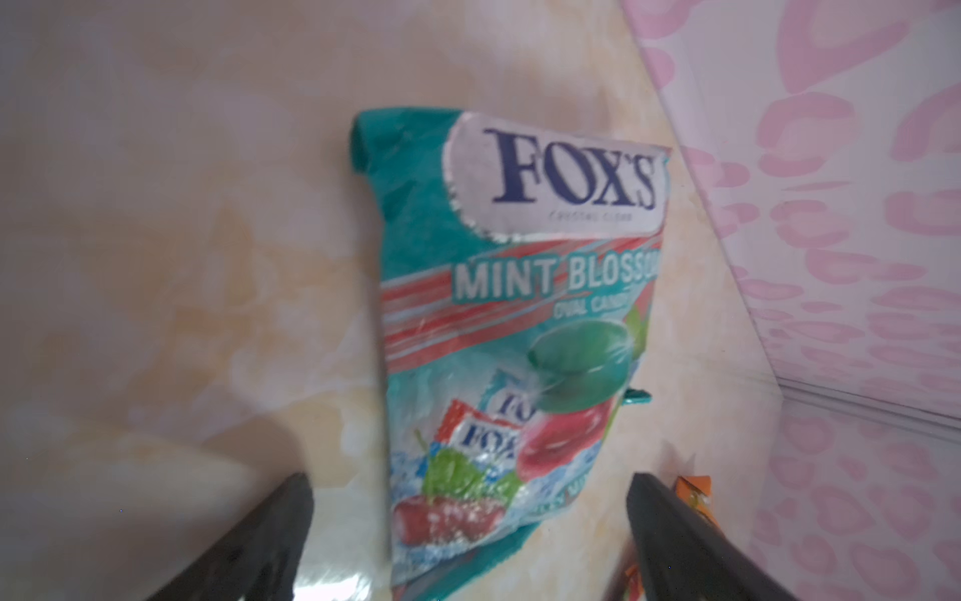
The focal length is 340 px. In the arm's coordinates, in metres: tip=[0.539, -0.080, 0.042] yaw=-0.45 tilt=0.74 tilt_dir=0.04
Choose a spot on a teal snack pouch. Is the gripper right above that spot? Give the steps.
Teal snack pouch: pixel (522, 211)
Going straight down, the gripper lands at: (437, 470)
Offset right in the picture ≈ 0.023 m
Offset up in the picture ≈ 0.073 m
Picture right, in the arm's axes = (cos(yaw), sin(yaw)) = (cos(-0.45), sin(-0.45)) = (0.900, -0.435)
Picture up, in the arm's axes = (-sin(yaw), cos(yaw)) = (0.435, 0.900)
Move = offset right × picture right + offset up × picture up = 0.023 × (0.900, -0.435) + 0.073 × (0.435, 0.900) = (0.052, 0.056) m
Target = tip + move = (0.539, -0.080) + (0.052, 0.056) = (0.591, -0.024) m
Distance to move = √(0.052² + 0.056²) = 0.076 m
Lined up (within 0.02 m)? 0.076 ≥ 0.02, so no
